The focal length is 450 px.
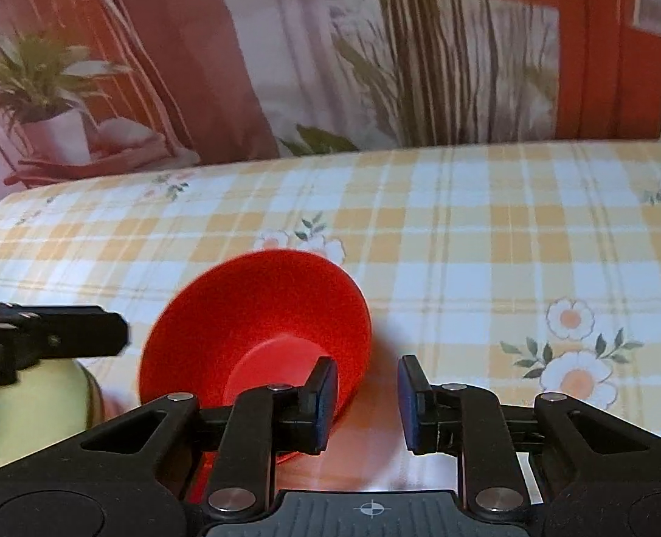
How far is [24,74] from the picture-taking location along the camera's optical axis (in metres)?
0.467

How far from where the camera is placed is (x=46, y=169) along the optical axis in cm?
61.5

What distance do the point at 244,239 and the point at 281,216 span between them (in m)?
0.033

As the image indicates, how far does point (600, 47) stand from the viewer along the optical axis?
288 mm

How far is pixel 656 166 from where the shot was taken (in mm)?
276

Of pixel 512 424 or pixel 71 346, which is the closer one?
pixel 512 424

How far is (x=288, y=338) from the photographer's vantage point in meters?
0.218

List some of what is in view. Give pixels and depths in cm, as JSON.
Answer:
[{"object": "green bowl", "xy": [11, 418], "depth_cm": 24.3}, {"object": "red door", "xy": [593, 17], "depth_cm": 27.2}]

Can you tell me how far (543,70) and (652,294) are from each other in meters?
0.210

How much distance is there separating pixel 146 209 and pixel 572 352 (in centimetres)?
36.7

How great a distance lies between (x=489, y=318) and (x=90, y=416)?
0.738ft

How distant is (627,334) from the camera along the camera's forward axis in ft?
0.674

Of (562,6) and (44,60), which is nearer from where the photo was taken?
(562,6)

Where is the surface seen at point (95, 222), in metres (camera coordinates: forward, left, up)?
(0.412, 0.237, 0.044)

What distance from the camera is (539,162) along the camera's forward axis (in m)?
0.312

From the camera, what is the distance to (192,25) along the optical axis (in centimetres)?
38.5

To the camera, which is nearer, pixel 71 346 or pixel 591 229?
pixel 71 346

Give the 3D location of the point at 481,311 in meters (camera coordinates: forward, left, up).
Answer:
(0.243, -0.083, -0.024)
